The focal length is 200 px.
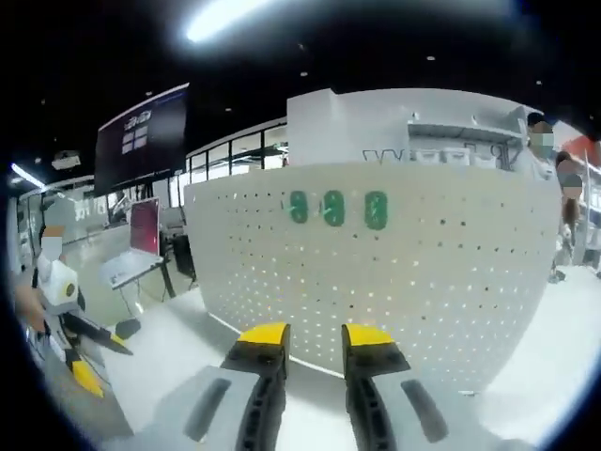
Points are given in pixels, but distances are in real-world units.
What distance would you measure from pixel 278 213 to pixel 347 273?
0.129m

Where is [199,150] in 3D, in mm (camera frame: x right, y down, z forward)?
(-3254, -2296, 4685)

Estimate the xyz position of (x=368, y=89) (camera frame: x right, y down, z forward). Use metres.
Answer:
(0.806, -2.051, 2.272)

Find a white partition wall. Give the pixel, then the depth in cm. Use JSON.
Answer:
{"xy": [338, 117], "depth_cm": 247.9}

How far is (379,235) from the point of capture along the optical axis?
0.733 feet

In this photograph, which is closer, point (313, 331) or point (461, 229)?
point (461, 229)

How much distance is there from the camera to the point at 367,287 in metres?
0.244

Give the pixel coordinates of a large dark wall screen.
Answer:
(143, 139)

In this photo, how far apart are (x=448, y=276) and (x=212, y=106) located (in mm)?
3723

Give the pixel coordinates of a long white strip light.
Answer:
(221,14)

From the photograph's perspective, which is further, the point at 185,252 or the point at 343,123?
the point at 343,123

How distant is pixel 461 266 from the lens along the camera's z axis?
182 millimetres

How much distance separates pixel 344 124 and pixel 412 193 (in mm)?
2726

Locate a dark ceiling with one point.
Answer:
(394, 38)

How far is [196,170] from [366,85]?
197.06 inches

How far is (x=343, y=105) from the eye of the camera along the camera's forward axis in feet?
7.942

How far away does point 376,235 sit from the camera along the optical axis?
0.226 metres

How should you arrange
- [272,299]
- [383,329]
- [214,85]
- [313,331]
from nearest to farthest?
[383,329] < [313,331] < [272,299] < [214,85]

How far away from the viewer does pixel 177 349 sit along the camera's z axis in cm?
32.9

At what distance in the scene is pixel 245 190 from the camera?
1.005 ft

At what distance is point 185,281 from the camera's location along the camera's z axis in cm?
213.4
